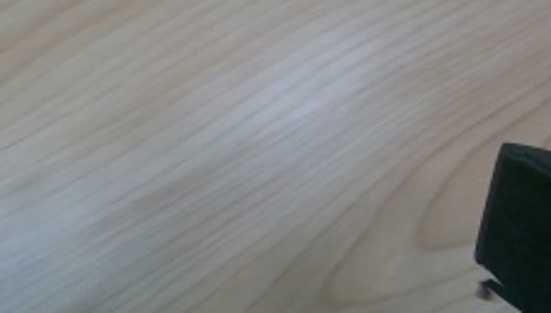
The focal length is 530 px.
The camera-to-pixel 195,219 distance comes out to 130 millimetres.
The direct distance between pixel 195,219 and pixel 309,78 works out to 56 millimetres.
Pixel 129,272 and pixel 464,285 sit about 79 millimetres from each other.
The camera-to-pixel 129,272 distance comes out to 121 millimetres.
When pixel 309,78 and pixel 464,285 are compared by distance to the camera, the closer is pixel 464,285.
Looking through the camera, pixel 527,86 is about 170 millimetres away.
